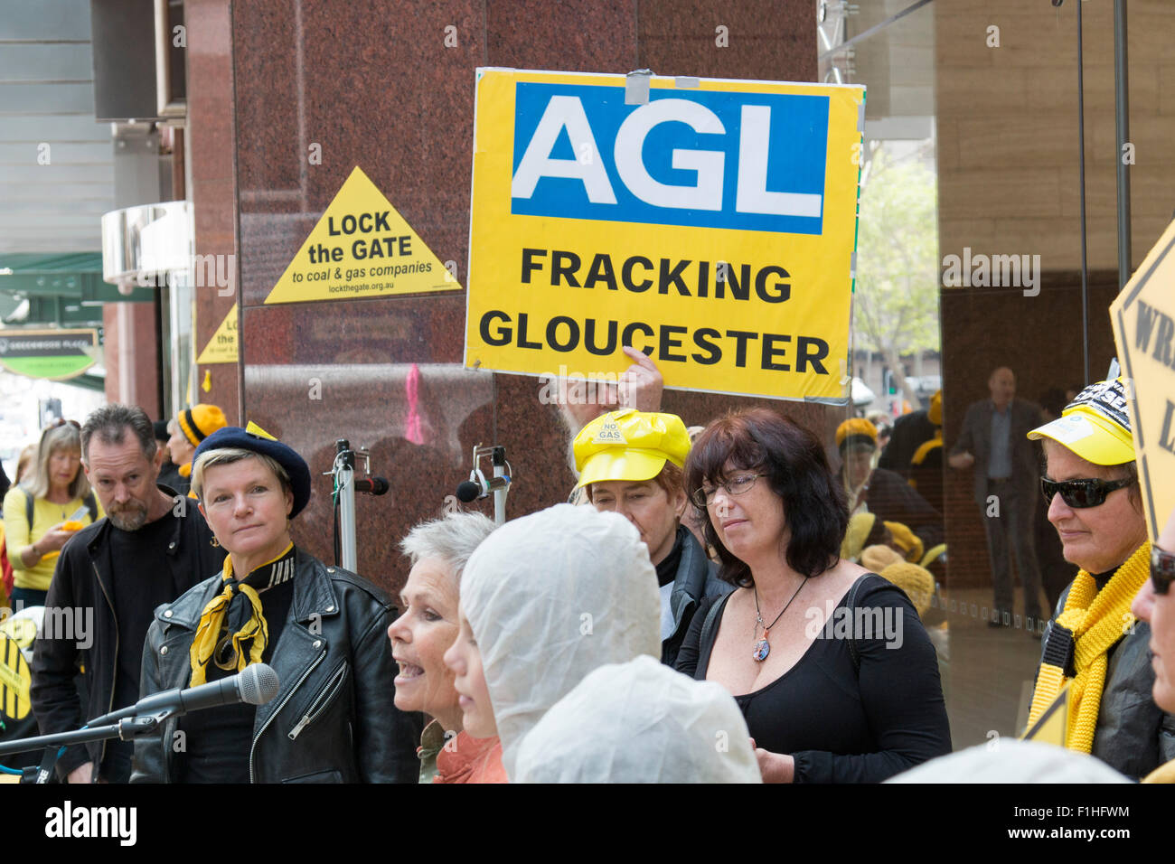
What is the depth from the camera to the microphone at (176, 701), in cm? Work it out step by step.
Edges: (92, 720), (276, 694)
Physical size across the view ≈ 34.8 cm
Apparent size = √((276 − 92)² + (720 − 694)²) = 186 px
Focal length ≈ 1320 px
Depth = focal length × physical size ÷ apparent size = 1320 × 34.8 ÷ 186 = 247.0 cm
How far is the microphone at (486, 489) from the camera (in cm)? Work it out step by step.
Edges: (456, 487), (509, 487)
Physical size across the view ≈ 18.2 cm
Apparent size = 509 − 456 = 53 px
Depth = focal length × physical size ÷ apparent size = 1320 × 18.2 ÷ 53 = 453.3 cm
